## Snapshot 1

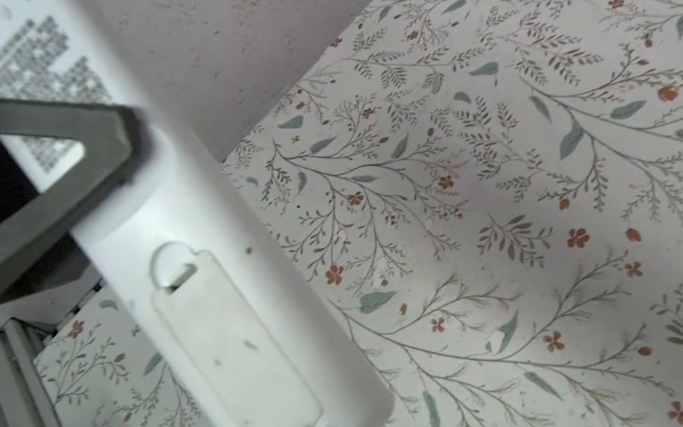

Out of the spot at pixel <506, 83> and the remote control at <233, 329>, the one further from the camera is the spot at pixel <506, 83>.
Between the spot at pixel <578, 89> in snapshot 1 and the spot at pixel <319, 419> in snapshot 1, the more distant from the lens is the spot at pixel <578, 89> in snapshot 1.
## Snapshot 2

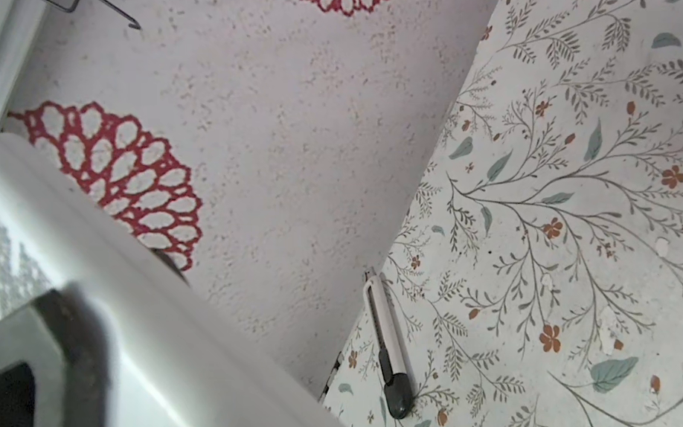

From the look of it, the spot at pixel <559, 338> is 320 mm from the camera.
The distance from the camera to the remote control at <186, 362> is 98 mm.
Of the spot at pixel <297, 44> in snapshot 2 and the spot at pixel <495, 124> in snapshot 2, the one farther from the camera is the spot at pixel <297, 44> in snapshot 2.
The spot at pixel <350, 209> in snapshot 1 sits 479 mm from the camera.
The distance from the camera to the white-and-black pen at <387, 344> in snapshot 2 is 466 mm.
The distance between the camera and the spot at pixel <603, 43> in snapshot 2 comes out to 362 mm.
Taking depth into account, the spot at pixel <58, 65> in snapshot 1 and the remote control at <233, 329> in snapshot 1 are 95 mm apart.
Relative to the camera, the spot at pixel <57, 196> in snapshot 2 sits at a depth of 133 mm.
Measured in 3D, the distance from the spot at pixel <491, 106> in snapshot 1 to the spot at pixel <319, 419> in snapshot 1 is 383 mm.
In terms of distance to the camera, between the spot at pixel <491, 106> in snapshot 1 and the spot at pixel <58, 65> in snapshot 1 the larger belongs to the spot at pixel <491, 106> in snapshot 1.
